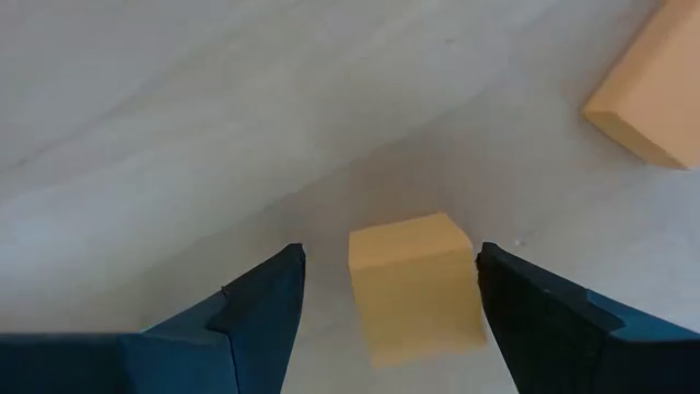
How far apart are the jaw tips and the small orange-tan block at (416,287)?
0.8 inches
